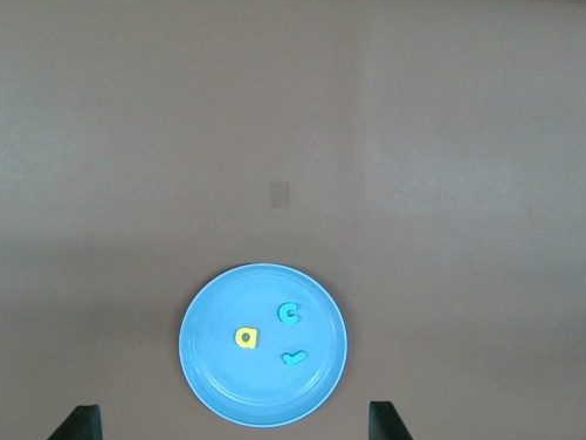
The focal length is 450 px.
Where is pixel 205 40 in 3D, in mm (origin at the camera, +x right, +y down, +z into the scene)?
(-103, -209, 533)

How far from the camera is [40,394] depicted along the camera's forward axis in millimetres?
532

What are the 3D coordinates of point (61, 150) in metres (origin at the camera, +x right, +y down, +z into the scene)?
(-0.275, -0.083, 0.525)

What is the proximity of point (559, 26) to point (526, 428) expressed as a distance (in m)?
0.494

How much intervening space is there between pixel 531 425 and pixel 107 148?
630mm

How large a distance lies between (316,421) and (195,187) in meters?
0.326

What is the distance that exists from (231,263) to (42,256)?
22.8 cm

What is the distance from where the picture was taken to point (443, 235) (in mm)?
561

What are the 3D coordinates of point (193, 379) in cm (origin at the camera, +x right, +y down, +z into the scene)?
(-11.9, 19.2, 52.8)

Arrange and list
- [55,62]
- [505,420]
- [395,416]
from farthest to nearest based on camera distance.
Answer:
1. [505,420]
2. [55,62]
3. [395,416]

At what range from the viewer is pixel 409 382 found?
1.851ft

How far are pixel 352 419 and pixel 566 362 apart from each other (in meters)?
0.279

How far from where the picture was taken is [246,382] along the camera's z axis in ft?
1.782

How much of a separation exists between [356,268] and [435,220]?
0.112 metres

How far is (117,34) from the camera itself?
0.526 m

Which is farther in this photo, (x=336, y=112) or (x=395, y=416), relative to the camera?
(x=336, y=112)

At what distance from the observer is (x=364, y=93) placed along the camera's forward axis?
21.61 inches

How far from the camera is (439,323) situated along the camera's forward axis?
0.564 metres

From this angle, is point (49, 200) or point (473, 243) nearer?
point (49, 200)

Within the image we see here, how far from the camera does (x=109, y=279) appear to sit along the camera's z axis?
1.752ft

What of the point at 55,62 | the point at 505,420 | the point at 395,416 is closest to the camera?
the point at 395,416

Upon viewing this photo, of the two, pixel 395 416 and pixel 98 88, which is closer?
pixel 395 416

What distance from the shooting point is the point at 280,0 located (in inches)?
21.18
